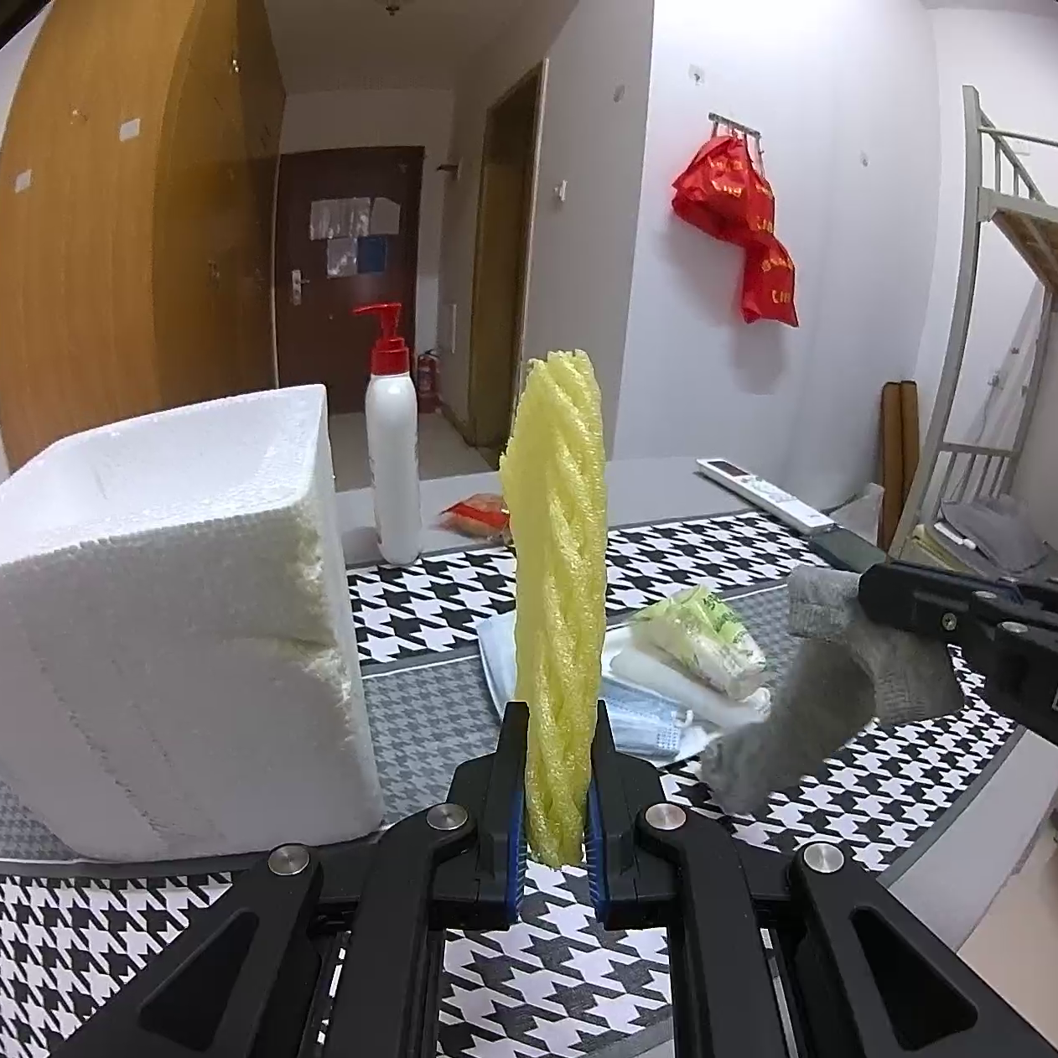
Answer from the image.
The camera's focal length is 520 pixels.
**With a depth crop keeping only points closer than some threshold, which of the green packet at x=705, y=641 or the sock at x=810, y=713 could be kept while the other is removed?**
The sock.

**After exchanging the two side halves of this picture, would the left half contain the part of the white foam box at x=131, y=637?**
No.

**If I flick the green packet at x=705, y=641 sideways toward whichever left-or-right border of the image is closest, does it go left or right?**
Right.

